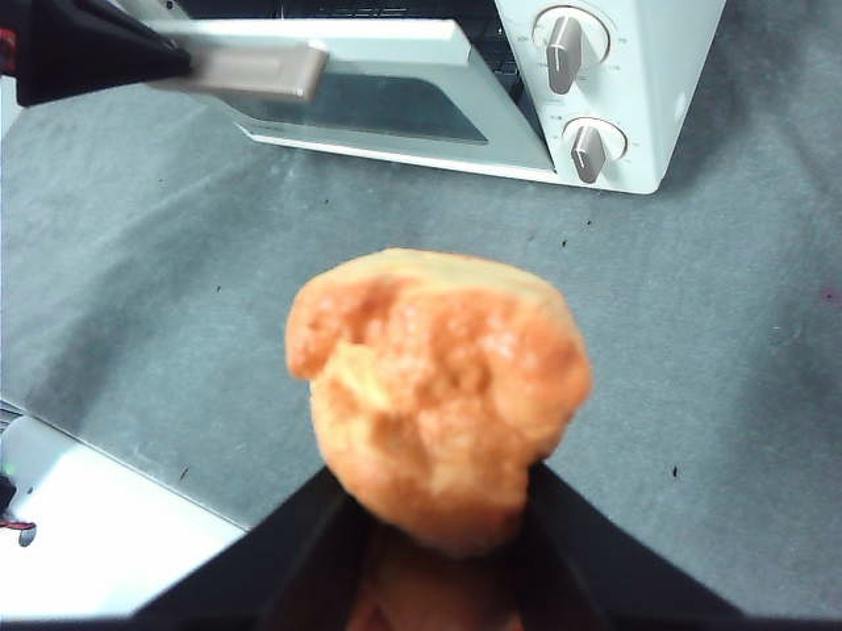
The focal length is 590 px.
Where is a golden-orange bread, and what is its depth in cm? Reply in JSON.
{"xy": [441, 381], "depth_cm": 8.5}
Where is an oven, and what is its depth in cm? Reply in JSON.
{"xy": [657, 79], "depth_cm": 29.4}
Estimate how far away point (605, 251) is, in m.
0.397
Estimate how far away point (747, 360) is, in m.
0.337
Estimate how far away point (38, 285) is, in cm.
63.0
